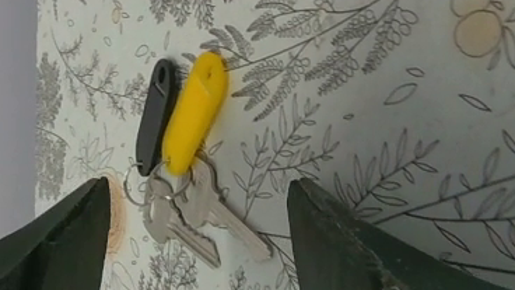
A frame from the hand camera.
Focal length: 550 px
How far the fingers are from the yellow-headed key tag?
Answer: 1.8 inches
